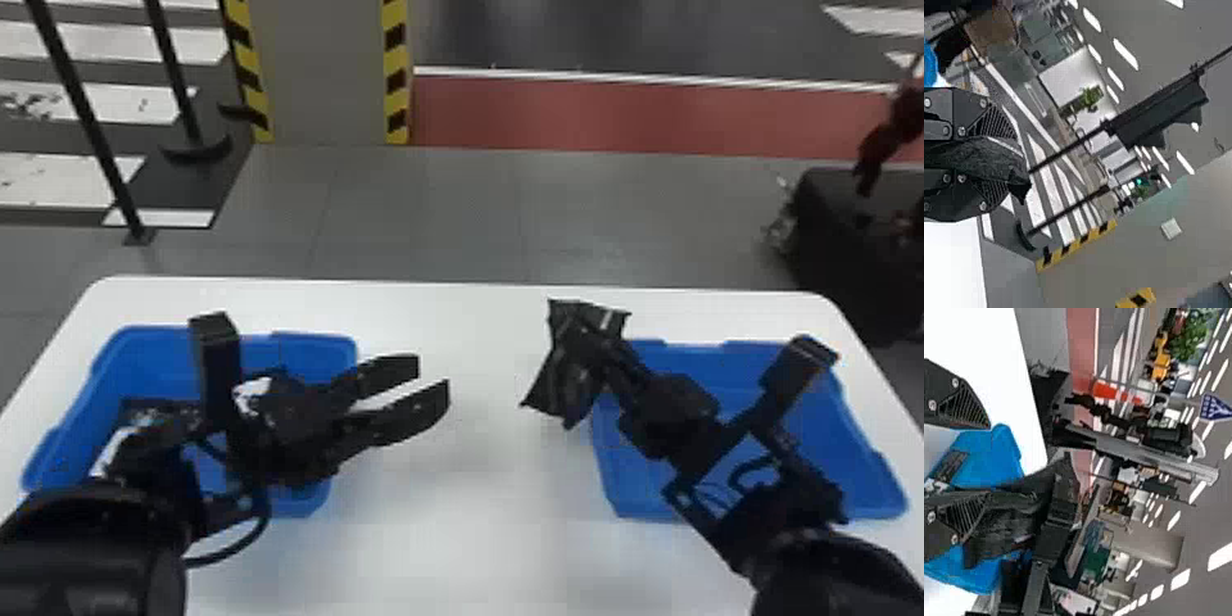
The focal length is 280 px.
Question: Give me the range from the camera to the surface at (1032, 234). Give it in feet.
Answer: approx. 9 feet

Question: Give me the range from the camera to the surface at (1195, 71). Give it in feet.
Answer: approx. 6 feet

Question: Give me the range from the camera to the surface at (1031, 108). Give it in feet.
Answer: approx. 22 feet

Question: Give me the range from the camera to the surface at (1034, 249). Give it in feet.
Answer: approx. 9 feet

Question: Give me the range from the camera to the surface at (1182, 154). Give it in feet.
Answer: approx. 23 feet

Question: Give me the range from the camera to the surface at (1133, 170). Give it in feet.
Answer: approx. 40 feet

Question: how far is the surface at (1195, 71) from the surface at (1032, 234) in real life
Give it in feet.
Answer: approx. 6 feet

